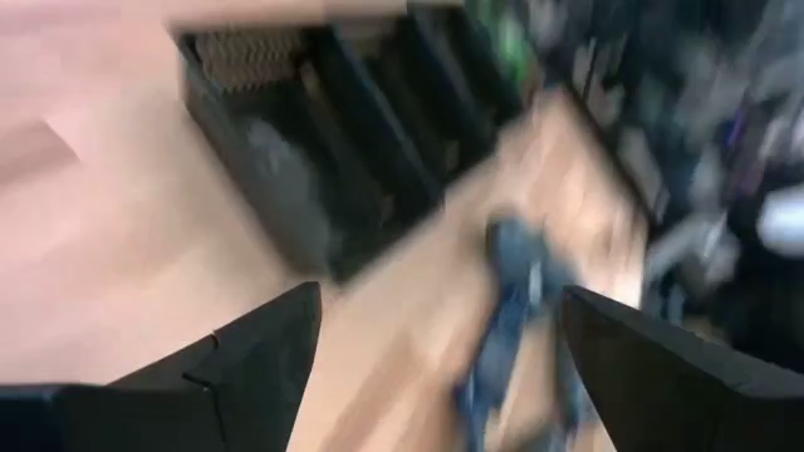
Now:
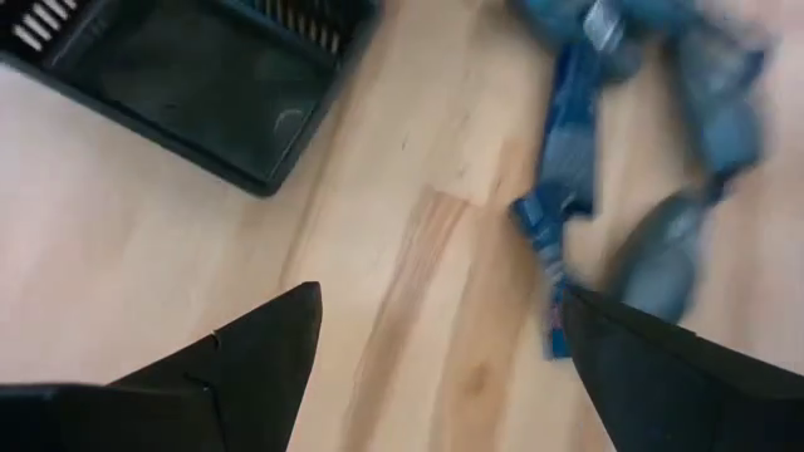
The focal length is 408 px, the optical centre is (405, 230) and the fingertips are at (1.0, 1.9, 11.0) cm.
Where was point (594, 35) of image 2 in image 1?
[532, 284]
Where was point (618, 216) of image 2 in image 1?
[509, 427]
